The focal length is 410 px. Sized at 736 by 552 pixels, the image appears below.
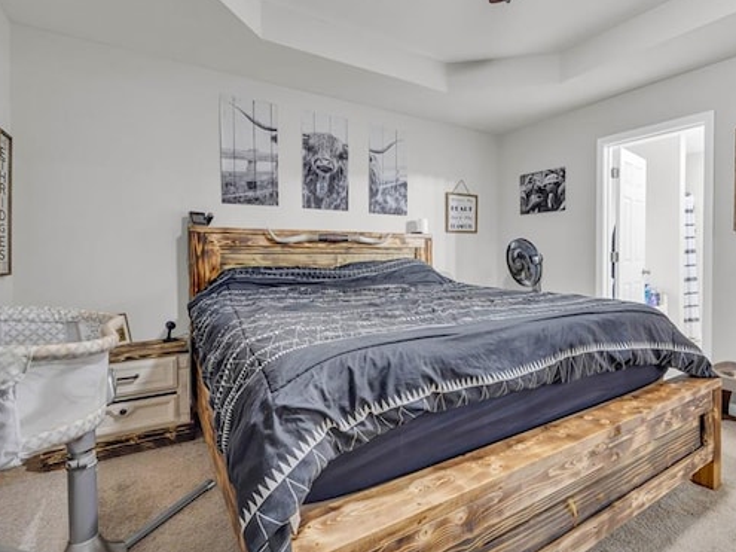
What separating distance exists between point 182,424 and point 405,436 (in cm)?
187

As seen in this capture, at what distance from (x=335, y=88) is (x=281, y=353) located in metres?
2.80

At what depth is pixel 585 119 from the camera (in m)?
3.55

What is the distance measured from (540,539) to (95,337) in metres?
1.68

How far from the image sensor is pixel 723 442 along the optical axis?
222 centimetres

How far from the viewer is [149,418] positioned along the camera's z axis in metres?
2.51

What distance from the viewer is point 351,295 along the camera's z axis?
2508 mm

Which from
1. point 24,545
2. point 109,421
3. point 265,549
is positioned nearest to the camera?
point 265,549

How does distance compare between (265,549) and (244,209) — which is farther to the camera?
(244,209)

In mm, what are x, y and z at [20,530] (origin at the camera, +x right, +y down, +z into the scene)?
(-1343, 988, 1796)

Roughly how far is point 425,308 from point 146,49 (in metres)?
2.59

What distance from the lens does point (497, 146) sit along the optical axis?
178 inches

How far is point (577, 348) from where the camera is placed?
1.45 metres

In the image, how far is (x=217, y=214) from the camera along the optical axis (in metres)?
3.17

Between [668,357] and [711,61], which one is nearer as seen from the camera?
[668,357]

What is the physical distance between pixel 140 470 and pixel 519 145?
4.18 metres

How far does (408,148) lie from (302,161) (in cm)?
110

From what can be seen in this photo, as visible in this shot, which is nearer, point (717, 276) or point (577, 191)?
point (717, 276)

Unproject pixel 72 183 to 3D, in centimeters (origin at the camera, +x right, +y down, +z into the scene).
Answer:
(-183, -58, 276)

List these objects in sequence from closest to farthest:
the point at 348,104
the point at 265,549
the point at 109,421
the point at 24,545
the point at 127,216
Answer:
the point at 265,549 → the point at 24,545 → the point at 109,421 → the point at 127,216 → the point at 348,104

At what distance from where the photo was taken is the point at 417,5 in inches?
101

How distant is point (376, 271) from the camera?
318 cm

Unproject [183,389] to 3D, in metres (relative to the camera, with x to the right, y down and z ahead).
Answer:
(-1.07, 0.66, 2.58)
